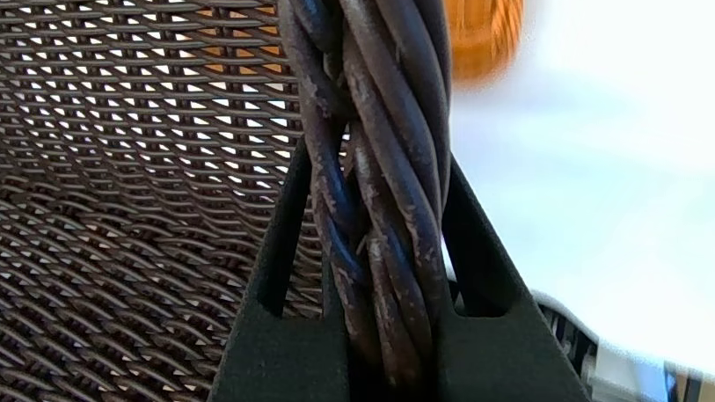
From the camera, how far is point (595, 337), in centimetres? Leave out the unit.
47.5

How much distance separates the camera from point (710, 18), in centimetres? Leave out the unit.
40.4

Given point (705, 218) and point (495, 164), return the one closer to the camera.
point (705, 218)

From the camera's point of view, is point (584, 22) more than 57 centimeters away? (yes/no)
no

Please report the distance between the lens and point (574, 303). [centimetres] Leave out the unit.
47.9

